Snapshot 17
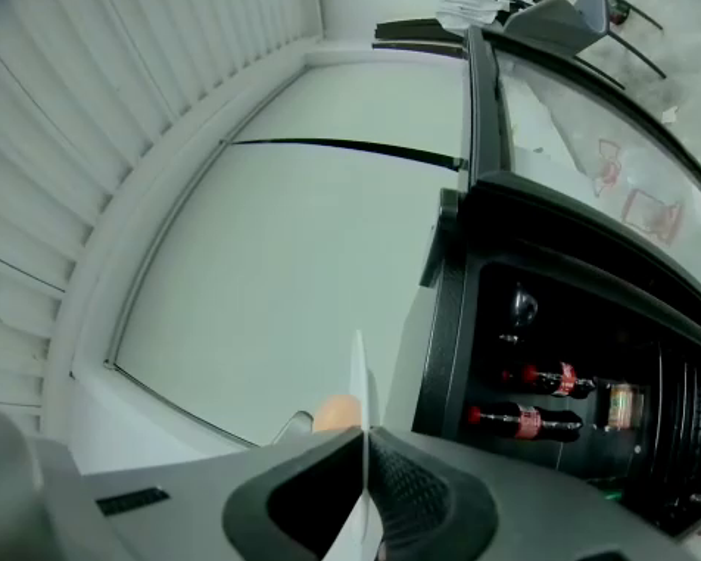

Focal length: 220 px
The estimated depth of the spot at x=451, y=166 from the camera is 4.4 feet.
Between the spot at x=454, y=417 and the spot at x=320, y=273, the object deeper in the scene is the spot at x=320, y=273.
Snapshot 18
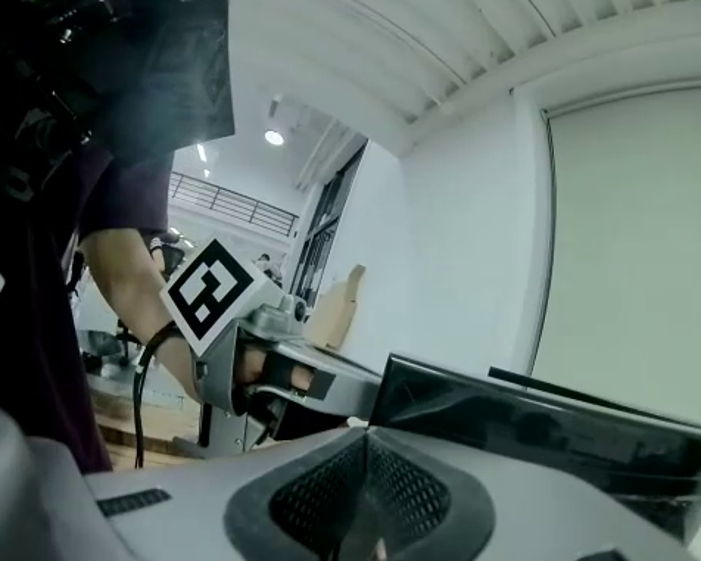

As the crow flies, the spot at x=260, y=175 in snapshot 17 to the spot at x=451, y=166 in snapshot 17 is 4.0 feet.
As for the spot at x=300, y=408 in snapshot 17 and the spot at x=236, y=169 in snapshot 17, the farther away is the spot at x=236, y=169 in snapshot 17.
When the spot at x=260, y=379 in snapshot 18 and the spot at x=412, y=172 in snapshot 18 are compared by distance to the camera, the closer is the spot at x=260, y=379 in snapshot 18.
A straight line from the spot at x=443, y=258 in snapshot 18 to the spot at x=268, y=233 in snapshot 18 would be 16.2 feet long.
